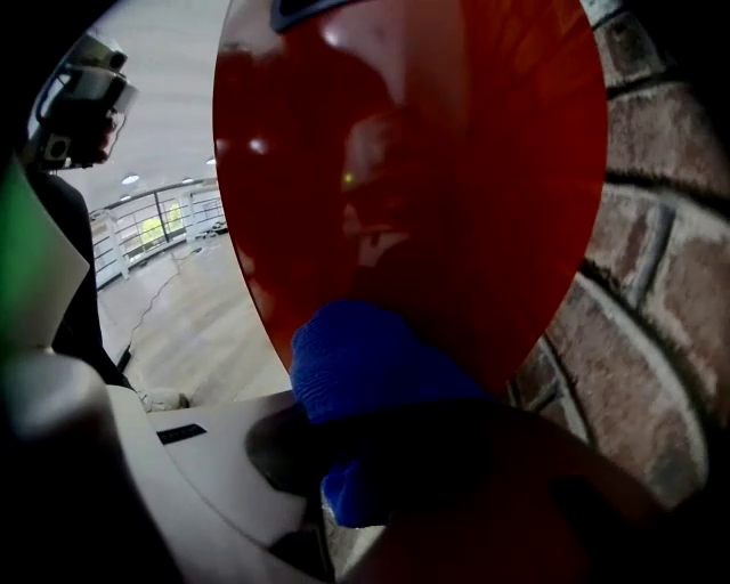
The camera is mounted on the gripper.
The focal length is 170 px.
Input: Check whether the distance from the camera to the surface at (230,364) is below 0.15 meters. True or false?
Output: false
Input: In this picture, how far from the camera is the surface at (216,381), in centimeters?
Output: 29.0
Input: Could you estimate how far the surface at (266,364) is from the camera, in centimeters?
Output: 35.0
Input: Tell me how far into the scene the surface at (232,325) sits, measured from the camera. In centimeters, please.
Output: 45.1
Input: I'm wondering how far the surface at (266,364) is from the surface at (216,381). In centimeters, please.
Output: 13.0
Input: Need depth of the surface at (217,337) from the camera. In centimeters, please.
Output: 40.6
